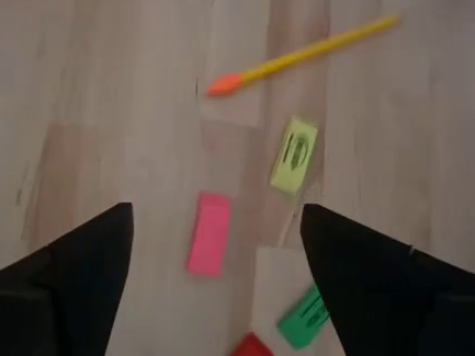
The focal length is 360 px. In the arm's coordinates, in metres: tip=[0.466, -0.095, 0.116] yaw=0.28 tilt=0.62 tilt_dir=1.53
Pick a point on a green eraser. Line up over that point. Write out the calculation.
Green eraser: pixel (307, 314)
Spot straight below the gripper: (168, 236)
Error right in the image ≈ 0.092 m
Error up in the image ≈ -0.049 m
Image right, in the arm's axes = (cos(yaw), sin(yaw)) = (cos(0.28), sin(0.28)) = (0.961, 0.276)
Image up, in the arm's axes = (-sin(yaw), cos(yaw)) = (-0.276, 0.961)
Move = error right * image right + error up * image up = 0.092 * (0.961, 0.276) + (-0.049) * (-0.276, 0.961) = (0.102, -0.022) m
Target = tip + move = (0.466, -0.095) + (0.102, -0.022) = (0.568, -0.117) m
Length of the move = sqrt(0.102^2 + (-0.022)^2) = 0.104 m
Lined up to begin with (within 0.02 m)? 0.104 >= 0.02, so no
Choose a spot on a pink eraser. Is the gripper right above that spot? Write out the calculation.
Pink eraser: pixel (211, 231)
Spot straight below the gripper: (168, 236)
Error right in the image ≈ 0.028 m
Error up in the image ≈ 0.003 m
Image right, in the arm's axes = (cos(yaw), sin(yaw)) = (cos(0.28), sin(0.28)) = (0.961, 0.276)
Image up, in the arm's axes = (-sin(yaw), cos(yaw)) = (-0.276, 0.961)
Move = error right * image right + error up * image up = 0.028 * (0.961, 0.276) + 0.003 * (-0.276, 0.961) = (0.026, 0.011) m
Target = tip + move = (0.466, -0.095) + (0.026, 0.011) = (0.492, -0.084) m
Length of the move = sqrt(0.026^2 + 0.011^2) = 0.028 m
Lined up (within 0.02 m)? 0.028 >= 0.02, so no
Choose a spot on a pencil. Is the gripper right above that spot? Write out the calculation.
Pencil: pixel (305, 56)
Spot straight below the gripper: (168, 236)
Error right in the image ≈ 0.096 m
Error up in the image ≈ 0.127 m
Image right, in the arm's axes = (cos(yaw), sin(yaw)) = (cos(0.28), sin(0.28)) = (0.961, 0.276)
Image up, in the arm's axes = (-sin(yaw), cos(yaw)) = (-0.276, 0.961)
Move = error right * image right + error up * image up = 0.096 * (0.961, 0.276) + 0.127 * (-0.276, 0.961) = (0.057, 0.149) m
Target = tip + move = (0.466, -0.095) + (0.057, 0.149) = (0.523, 0.054) m
Length of the move = sqrt(0.057^2 + 0.149^2) = 0.160 m
Lined up (within 0.02 m)? 0.160 >= 0.02, so no
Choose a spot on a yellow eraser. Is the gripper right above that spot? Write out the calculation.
Yellow eraser: pixel (294, 156)
Spot straight below the gripper: (168, 236)
Error right in the image ≈ 0.085 m
Error up in the image ≈ 0.055 m
Image right, in the arm's axes = (cos(yaw), sin(yaw)) = (cos(0.28), sin(0.28)) = (0.961, 0.276)
Image up, in the arm's axes = (-sin(yaw), cos(yaw)) = (-0.276, 0.961)
Move = error right * image right + error up * image up = 0.085 * (0.961, 0.276) + 0.055 * (-0.276, 0.961) = (0.067, 0.076) m
Target = tip + move = (0.466, -0.095) + (0.067, 0.076) = (0.533, -0.019) m
Length of the move = sqrt(0.067^2 + 0.076^2) = 0.101 m
Lined up (within 0.02 m)? 0.101 >= 0.02, so no
